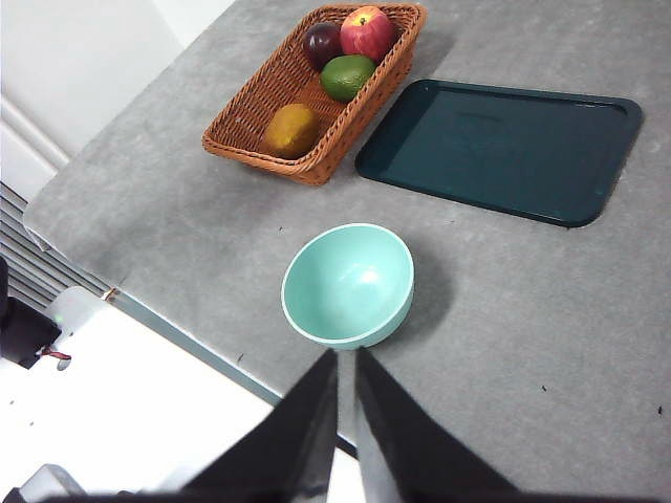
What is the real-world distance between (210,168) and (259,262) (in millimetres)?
206

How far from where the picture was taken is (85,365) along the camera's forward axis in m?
0.526

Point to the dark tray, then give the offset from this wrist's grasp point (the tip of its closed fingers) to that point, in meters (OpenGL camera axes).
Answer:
[502, 148], offset (0.166, 0.137, -0.374)

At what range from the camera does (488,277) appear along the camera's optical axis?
42.4cm

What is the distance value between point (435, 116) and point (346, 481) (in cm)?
40.3

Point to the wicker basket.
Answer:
(253,114)

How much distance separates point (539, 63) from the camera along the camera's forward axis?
55.7cm

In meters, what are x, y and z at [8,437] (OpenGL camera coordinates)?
(-0.358, -0.200, -0.503)

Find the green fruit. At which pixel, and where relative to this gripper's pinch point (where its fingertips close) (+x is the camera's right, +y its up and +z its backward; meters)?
(346, 77), offset (0.002, 0.240, -0.452)

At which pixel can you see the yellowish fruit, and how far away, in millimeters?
(290, 130), 561 millimeters

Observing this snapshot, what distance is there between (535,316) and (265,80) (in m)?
0.460

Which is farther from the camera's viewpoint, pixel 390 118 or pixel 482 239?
pixel 390 118

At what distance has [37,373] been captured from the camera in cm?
54.2

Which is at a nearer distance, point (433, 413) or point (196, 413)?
point (433, 413)

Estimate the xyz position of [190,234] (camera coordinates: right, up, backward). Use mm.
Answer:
(-193, 20, -595)

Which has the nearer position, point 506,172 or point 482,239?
point 482,239

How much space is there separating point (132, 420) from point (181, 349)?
80mm

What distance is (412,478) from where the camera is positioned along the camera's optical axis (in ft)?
0.226

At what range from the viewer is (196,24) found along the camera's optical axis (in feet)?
4.566

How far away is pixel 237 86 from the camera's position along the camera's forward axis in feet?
2.490

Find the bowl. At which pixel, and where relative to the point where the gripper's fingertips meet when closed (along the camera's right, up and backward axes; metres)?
(348, 283), offset (0.004, -0.003, -0.344)

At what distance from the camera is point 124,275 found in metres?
0.591
